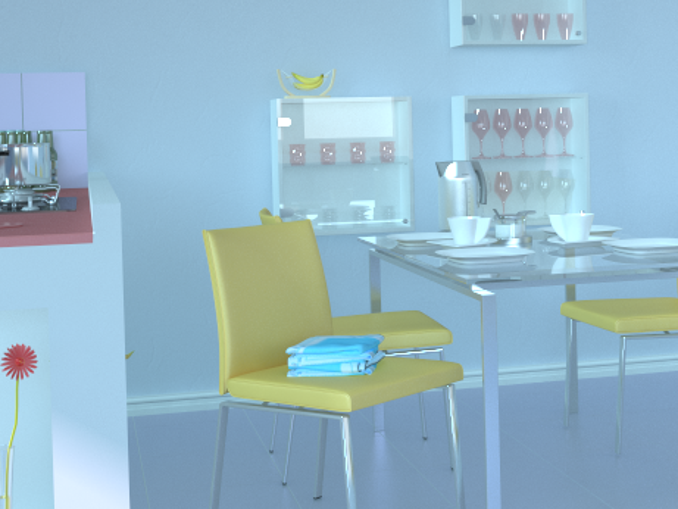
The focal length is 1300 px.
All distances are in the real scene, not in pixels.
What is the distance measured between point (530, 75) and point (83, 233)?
2.52 m

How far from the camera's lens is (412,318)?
12.2 ft

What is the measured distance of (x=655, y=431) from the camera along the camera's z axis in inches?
152

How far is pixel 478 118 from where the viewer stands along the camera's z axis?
436 cm

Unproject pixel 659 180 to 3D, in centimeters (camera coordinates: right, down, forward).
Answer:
(117, -27, 468)

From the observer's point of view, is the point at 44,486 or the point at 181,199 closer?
the point at 44,486

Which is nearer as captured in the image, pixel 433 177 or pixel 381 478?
pixel 381 478

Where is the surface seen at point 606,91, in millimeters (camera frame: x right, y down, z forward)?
(962, -583, 4607)

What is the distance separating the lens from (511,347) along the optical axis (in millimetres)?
4624

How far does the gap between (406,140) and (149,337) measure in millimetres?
1062

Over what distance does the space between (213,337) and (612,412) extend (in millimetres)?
1331

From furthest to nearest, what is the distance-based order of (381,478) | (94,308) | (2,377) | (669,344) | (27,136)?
(669,344)
(27,136)
(381,478)
(2,377)
(94,308)

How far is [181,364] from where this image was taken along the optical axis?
4.41m

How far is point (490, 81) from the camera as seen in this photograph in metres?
4.52

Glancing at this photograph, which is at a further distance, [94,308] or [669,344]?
[669,344]

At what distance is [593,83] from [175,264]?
62.8 inches

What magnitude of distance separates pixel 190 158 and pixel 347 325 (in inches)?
39.6

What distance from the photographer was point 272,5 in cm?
436

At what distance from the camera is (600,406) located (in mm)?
4212

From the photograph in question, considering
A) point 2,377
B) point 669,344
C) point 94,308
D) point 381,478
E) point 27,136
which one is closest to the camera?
point 94,308

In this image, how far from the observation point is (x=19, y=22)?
421 centimetres

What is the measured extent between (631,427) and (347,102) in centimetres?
138

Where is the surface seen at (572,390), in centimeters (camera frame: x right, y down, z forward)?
(74, 43, 413)
